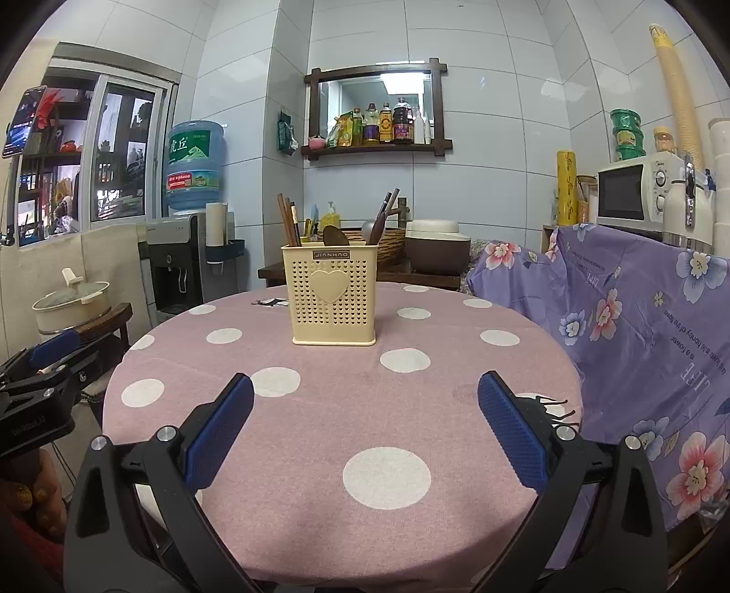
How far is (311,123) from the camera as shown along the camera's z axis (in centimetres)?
132.8

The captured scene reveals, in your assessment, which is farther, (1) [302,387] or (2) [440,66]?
(2) [440,66]

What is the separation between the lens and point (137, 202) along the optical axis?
932mm

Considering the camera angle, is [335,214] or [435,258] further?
[335,214]

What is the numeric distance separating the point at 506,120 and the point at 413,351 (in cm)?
138.7

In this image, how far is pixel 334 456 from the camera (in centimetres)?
21.8

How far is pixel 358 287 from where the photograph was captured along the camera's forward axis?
415 millimetres

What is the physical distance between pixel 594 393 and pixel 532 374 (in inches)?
20.78

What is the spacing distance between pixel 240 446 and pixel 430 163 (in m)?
1.409

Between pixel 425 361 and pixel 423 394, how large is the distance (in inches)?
3.30

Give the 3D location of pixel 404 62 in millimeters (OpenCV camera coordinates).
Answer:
(211, -1277, 1139)

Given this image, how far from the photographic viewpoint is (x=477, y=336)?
459mm

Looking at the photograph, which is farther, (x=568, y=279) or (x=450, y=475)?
(x=568, y=279)

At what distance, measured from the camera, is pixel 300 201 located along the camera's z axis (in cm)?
144.4

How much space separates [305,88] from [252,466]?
1.753 meters

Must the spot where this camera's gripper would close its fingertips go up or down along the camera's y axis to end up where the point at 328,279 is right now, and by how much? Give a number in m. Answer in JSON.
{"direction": "up", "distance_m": 0.058}

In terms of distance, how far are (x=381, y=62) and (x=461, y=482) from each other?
5.727 feet

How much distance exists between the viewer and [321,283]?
411 millimetres

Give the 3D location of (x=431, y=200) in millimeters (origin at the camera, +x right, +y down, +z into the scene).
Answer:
(332, -475, 1335)

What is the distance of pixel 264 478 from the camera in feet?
0.609

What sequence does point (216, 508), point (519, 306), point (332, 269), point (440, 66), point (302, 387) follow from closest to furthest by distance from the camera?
1. point (216, 508)
2. point (302, 387)
3. point (332, 269)
4. point (519, 306)
5. point (440, 66)

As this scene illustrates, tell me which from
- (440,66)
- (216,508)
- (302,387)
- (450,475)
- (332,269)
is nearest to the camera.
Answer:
(216,508)

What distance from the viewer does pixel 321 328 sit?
434mm

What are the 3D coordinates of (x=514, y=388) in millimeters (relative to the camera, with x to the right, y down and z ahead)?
(187, 117, 301)

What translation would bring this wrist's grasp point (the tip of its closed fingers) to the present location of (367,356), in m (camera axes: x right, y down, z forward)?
(0.001, 0.054, 0.275)

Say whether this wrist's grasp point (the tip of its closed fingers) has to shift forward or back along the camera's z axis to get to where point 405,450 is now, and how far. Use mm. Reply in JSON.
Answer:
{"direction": "forward", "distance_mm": 94}

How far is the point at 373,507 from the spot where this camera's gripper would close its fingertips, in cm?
12.6
